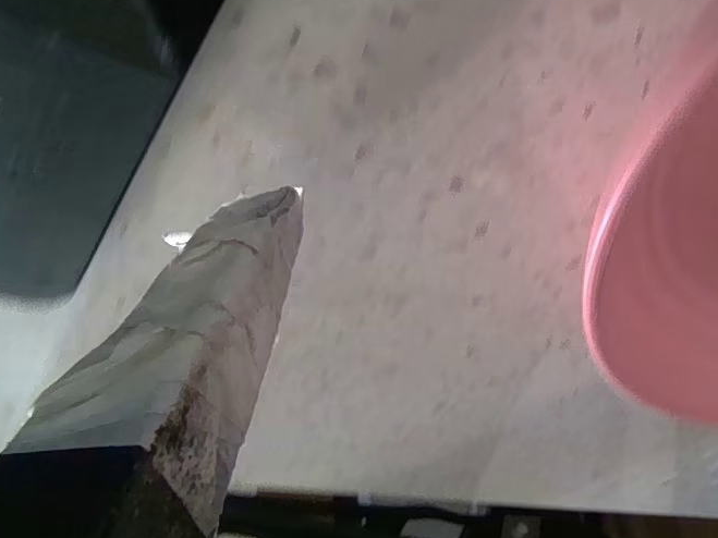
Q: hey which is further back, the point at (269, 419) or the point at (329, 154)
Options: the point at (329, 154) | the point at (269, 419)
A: the point at (269, 419)
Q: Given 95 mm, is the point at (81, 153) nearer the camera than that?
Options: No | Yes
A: No
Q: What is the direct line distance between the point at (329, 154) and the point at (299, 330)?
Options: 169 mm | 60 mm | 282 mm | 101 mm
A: 60 mm
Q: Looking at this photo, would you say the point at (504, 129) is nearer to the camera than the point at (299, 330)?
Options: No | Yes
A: Yes
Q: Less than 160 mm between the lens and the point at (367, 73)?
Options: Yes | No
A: Yes
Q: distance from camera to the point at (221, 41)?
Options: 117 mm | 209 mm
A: 117 mm
